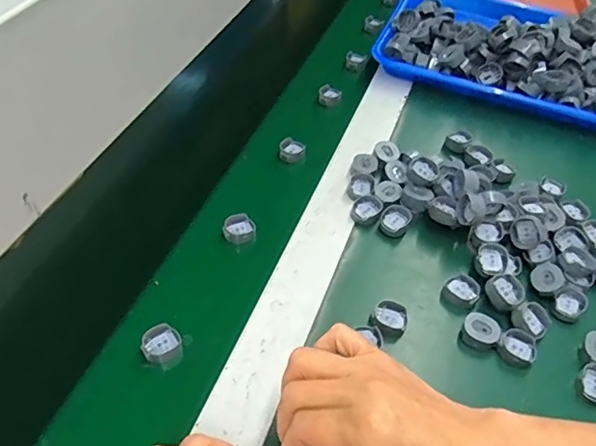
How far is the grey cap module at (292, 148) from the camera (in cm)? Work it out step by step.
Opposite edges: (278, 150), (305, 150)
Physical size ≈ 2.9 cm
Apparent size = 305 - 278 = 27 px
Focal length ≈ 540 px
Distance from the camera = focal length * physical size / apparent size = 540 * 2.9 / 27 = 58.0 cm
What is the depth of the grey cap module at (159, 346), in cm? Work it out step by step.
Opposite edges: (163, 322), (164, 370)
Physical size ≈ 3.7 cm
Apparent size = sqrt((164 - 163)^2 + (370 - 322)^2) = 48 px
Distance from the camera = focal length * physical size / apparent size = 540 * 3.7 / 48 = 41.6 cm
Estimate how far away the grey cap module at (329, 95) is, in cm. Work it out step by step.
Opposite edges: (318, 96), (341, 95)
Physical size ≈ 2.9 cm
Apparent size = sqrt((341 - 318)^2 + (96 - 95)^2) = 23 px
Distance from the camera = focal length * physical size / apparent size = 540 * 2.9 / 23 = 68.1 cm
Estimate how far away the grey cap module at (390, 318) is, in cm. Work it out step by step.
Opposite edges: (404, 306), (384, 338)
Physical size ≈ 3.1 cm
Apparent size = sqrt((404 - 384)^2 + (338 - 306)^2) = 38 px
Distance from the camera = focal length * physical size / apparent size = 540 * 3.1 / 38 = 44.1 cm
